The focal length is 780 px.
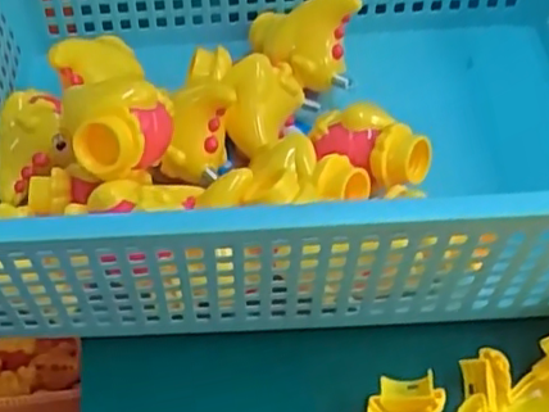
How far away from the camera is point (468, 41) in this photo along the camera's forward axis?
1.789ft

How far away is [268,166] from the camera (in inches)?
15.60

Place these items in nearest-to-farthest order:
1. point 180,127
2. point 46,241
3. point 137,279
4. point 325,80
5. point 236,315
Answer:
point 46,241
point 137,279
point 236,315
point 180,127
point 325,80

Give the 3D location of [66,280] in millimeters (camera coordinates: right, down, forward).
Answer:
(-91, 32, 329)

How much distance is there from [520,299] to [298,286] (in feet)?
0.352

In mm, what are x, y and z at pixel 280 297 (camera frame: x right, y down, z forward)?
(2, 42, 357)

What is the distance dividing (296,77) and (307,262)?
0.554ft

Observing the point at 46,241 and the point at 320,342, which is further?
the point at 320,342

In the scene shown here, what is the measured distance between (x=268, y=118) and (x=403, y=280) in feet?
0.456

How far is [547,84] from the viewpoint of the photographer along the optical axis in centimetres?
54.2

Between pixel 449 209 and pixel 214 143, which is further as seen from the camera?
pixel 214 143

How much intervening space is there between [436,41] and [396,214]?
0.287 m

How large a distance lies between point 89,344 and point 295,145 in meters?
0.148

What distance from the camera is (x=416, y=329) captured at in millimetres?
390

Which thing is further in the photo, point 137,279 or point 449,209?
point 137,279

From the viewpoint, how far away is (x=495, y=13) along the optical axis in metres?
0.530

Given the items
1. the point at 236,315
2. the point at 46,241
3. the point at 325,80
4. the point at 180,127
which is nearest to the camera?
the point at 46,241

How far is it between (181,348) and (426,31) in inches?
11.12

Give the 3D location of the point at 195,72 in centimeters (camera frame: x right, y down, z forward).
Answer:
(-4.5, -7.5, 44.1)

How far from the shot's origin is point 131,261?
1.051 ft

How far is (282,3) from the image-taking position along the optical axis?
50.6 centimetres

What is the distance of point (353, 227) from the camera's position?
29.3cm

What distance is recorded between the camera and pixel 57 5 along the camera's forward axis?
0.500 metres
